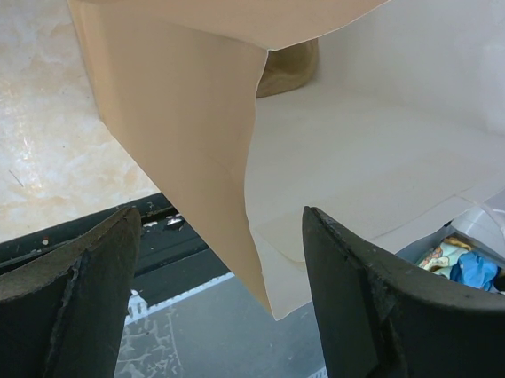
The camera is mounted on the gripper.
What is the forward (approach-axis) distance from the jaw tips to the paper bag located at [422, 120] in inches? 5.0
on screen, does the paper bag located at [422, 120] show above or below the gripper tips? above
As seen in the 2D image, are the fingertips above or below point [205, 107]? below
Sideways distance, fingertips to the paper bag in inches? right: 5.9
